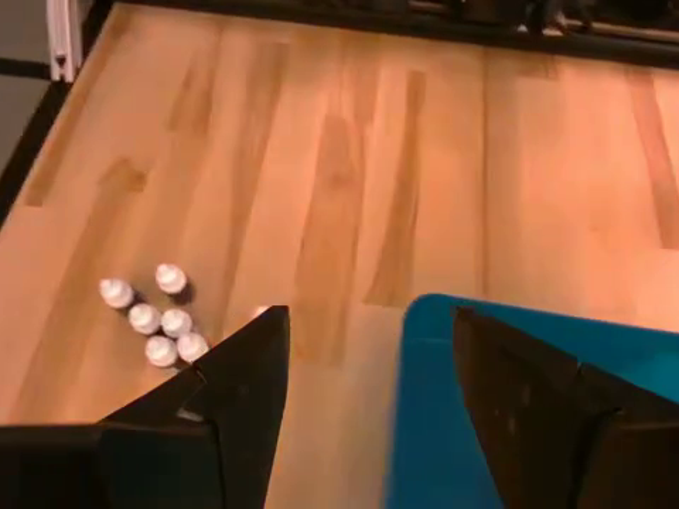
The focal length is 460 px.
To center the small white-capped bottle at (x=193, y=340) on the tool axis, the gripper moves 9.9 centimetres to the left and 9.3 centimetres down.
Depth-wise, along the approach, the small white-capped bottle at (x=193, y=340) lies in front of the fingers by 14.9 centimetres.
